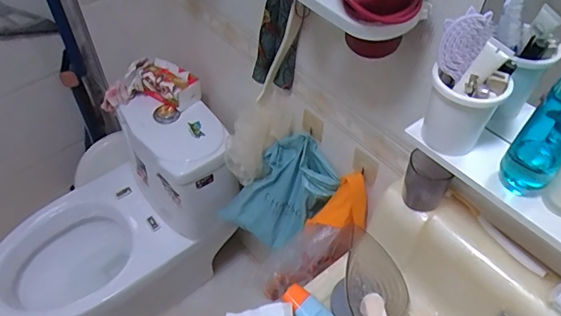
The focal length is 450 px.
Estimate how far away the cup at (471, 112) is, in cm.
51.9
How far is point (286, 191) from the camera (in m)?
0.991
